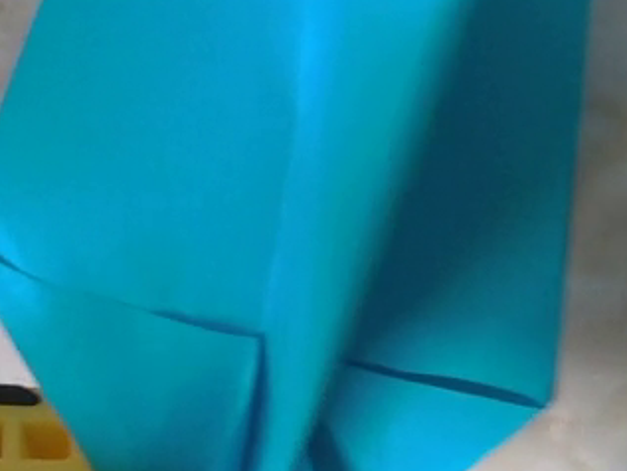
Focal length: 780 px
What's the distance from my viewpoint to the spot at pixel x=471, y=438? 4.7 inches
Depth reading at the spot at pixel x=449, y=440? 4.8 inches
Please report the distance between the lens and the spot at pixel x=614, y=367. 3.9 inches
